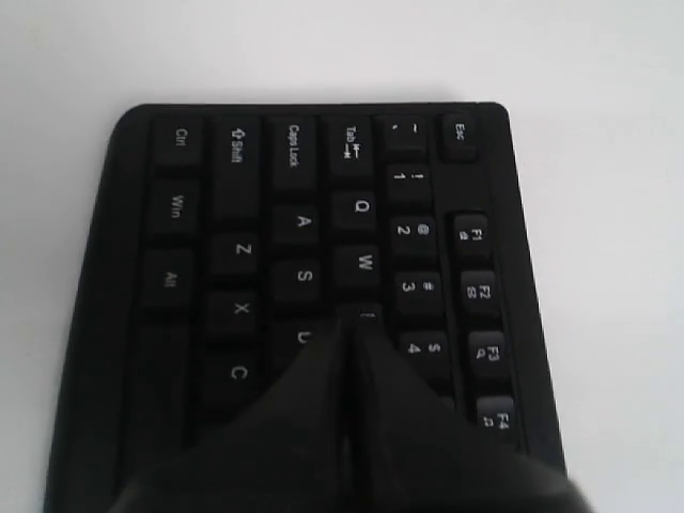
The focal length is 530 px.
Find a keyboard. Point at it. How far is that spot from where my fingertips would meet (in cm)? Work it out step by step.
Where the fingertips would meet: pixel (348, 382), depth: about 12.0 cm
Keyboard: pixel (252, 223), depth: about 16.9 cm
Forward = object depth - fingertip depth = 16.9 - 12.0 = 4.9 cm
Right of the fingertips: about -3.0 cm
Down from the fingertips: about -3.7 cm
Distance = sqrt(forward^2 + right^2 + down^2) = sqrt(4.9^2 + (-3.0)^2 + (-3.7)^2) = 6.8 cm
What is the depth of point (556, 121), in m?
0.21
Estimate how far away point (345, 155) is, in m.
0.18
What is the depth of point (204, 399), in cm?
14.9
